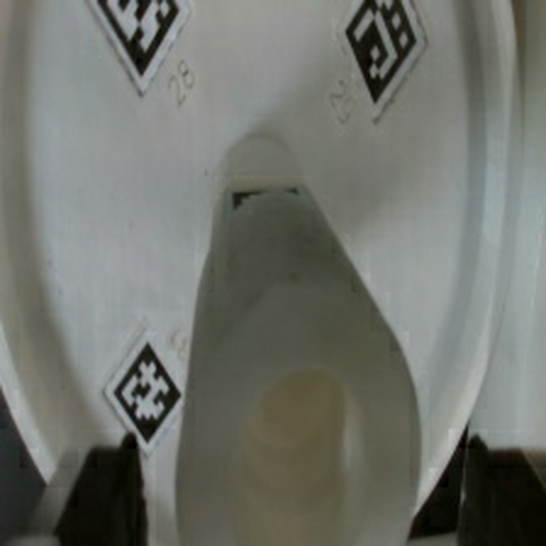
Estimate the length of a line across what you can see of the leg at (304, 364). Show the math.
True span ≈ 3.7 cm
Edge pixels: (191, 364), (405, 364)
Apparent span = 405 - 191 = 214 px
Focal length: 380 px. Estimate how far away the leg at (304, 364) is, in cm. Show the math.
Distance = focal length * true span / apparent span = 380 * 3.7 / 214 = 6.6 cm
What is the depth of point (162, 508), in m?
0.179
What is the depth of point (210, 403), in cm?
6.3
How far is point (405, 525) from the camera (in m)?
0.073
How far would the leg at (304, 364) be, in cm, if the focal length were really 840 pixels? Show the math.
Distance = focal length * true span / apparent span = 840 * 3.7 / 214 = 14.5 cm
